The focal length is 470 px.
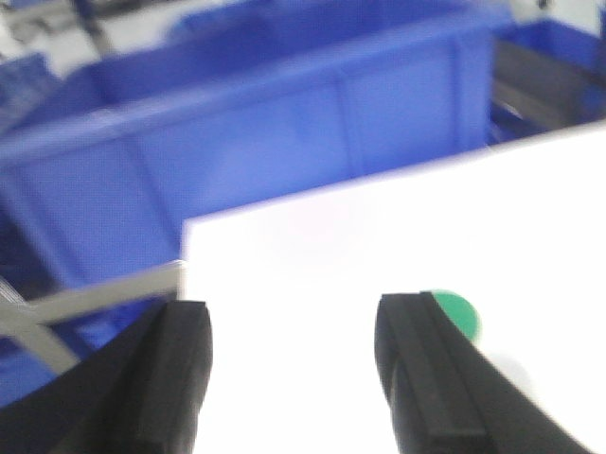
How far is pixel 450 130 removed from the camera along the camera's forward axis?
434mm

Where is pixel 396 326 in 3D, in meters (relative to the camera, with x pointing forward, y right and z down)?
(0.105, 0.024, 0.027)

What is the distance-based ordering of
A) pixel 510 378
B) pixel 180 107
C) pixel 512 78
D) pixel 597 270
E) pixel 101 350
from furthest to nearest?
pixel 512 78, pixel 180 107, pixel 597 270, pixel 510 378, pixel 101 350

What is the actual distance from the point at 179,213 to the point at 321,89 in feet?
0.570

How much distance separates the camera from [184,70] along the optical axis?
0.684 meters

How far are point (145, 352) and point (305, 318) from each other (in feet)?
0.841

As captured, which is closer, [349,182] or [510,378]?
[510,378]

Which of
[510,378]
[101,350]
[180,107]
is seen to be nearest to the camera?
[101,350]

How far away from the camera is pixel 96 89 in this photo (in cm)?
67.7

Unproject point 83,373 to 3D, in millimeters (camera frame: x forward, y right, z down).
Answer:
(82, -36, 29)

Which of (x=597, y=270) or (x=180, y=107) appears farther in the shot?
(x=180, y=107)

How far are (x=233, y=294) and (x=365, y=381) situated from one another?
12.7 centimetres

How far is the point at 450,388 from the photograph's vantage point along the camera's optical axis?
0.282 ft

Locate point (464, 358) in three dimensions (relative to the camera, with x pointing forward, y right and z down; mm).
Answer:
(93, 34, 30)

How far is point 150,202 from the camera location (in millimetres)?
429

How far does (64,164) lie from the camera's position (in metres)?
0.398

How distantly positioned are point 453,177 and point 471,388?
0.367 m

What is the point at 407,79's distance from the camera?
0.402 m

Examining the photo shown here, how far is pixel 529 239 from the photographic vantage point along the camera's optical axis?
0.355m

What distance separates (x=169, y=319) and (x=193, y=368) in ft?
0.058

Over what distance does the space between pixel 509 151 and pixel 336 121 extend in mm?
172

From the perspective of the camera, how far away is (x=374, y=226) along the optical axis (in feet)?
1.312

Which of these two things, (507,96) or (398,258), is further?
(507,96)
